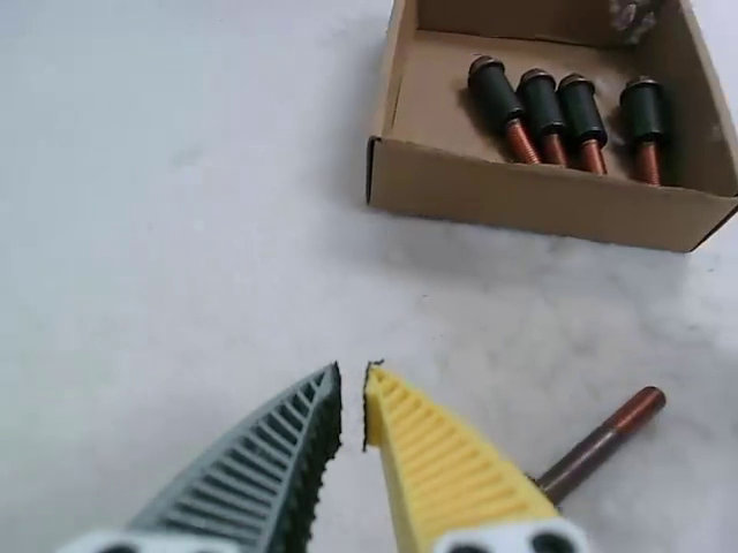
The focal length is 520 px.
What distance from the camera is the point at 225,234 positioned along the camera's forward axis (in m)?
0.242

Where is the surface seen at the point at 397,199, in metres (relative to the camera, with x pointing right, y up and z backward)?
(0.013, 0.037, -0.255)

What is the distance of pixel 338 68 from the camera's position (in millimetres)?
324

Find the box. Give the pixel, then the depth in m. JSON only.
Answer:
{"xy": [542, 204], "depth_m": 0.246}

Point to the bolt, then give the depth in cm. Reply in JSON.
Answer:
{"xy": [603, 441], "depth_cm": 19.9}

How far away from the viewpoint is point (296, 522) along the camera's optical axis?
0.287ft

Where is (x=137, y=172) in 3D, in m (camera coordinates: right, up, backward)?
(-0.115, 0.051, -0.259)

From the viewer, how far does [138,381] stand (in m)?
0.198

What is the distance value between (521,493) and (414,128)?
24.8 centimetres

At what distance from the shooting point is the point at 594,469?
0.194 m

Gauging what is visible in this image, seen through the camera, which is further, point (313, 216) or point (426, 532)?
point (313, 216)

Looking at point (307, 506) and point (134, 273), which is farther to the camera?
point (134, 273)

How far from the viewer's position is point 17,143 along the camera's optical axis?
0.264m

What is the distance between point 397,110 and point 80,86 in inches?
7.04

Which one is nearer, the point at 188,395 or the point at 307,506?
the point at 307,506

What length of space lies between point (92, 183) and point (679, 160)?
29.7cm

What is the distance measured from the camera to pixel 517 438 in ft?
0.651

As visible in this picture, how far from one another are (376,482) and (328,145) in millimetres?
175

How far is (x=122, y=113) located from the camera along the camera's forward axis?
0.926 feet
